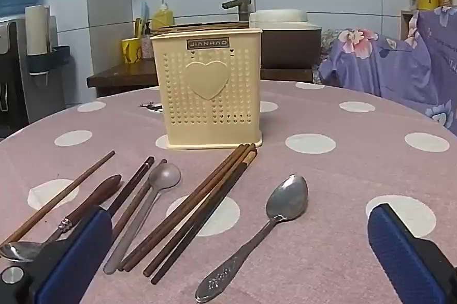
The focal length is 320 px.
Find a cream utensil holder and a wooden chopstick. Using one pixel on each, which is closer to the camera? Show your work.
Cream utensil holder: pixel (209, 71), depth: about 39.4 cm
Wooden chopstick: pixel (212, 180), depth: about 33.8 cm
Compare the depths: 33.8 < 39.4
Answer: wooden chopstick
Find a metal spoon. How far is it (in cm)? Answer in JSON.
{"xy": [286, 203], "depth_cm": 27.7}
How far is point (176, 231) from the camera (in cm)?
26.4
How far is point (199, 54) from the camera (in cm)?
38.8
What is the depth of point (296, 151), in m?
0.411
